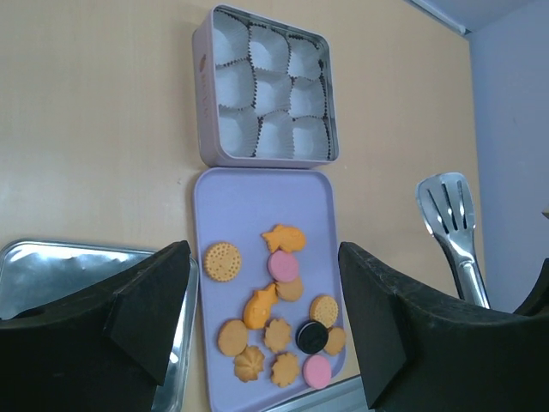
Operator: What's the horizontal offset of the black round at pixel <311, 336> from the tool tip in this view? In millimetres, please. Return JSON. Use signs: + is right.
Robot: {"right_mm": 54}
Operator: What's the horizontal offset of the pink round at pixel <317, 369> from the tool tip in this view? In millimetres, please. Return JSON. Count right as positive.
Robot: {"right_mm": 64}
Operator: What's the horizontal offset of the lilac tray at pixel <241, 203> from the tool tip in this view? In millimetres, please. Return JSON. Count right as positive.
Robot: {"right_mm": -40}
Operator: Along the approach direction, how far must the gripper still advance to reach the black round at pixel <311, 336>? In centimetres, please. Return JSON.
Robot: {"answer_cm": 7.4}
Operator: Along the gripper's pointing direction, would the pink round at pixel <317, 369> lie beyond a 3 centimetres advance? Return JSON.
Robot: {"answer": true}
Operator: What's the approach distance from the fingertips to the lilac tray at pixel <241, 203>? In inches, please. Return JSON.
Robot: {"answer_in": 8.0}
